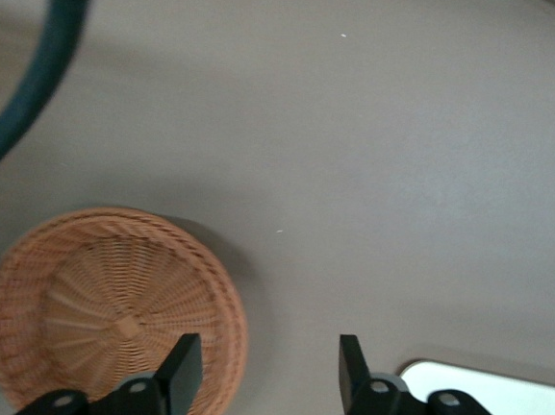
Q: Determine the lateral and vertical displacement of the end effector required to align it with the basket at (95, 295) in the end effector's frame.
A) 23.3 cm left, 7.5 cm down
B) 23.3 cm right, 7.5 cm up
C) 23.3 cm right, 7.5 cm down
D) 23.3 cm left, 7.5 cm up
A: A) 23.3 cm left, 7.5 cm down
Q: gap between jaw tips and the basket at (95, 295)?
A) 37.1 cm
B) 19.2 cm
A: A) 37.1 cm
